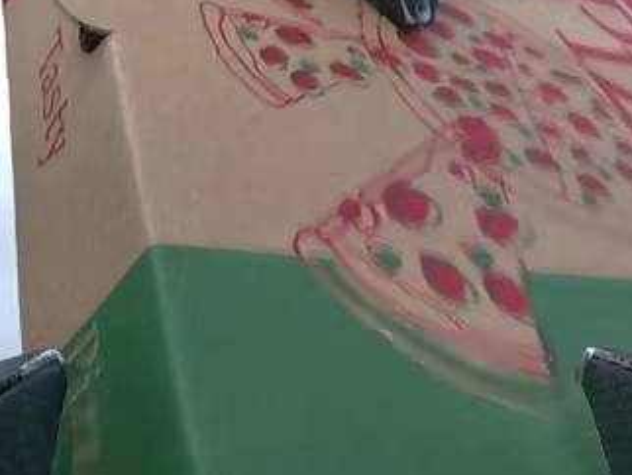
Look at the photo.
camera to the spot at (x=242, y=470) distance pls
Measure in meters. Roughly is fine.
Approximately 0.09 meters

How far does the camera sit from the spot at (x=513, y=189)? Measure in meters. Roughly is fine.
Approximately 0.16 meters

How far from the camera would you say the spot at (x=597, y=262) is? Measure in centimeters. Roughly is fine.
Approximately 16 centimeters

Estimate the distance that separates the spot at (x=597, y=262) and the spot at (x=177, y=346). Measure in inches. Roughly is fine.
Approximately 4 inches

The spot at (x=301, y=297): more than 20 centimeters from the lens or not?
No

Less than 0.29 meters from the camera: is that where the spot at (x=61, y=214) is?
Yes

